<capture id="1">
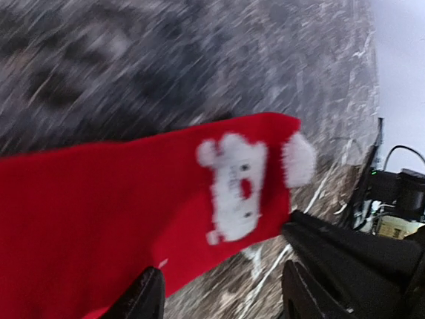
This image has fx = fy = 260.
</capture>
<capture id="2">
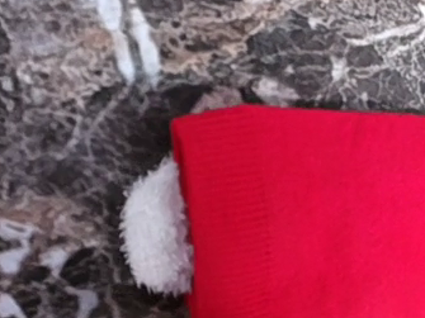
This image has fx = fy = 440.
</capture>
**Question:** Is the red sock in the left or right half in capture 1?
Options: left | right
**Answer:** left

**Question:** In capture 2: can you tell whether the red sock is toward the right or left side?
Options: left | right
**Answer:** right

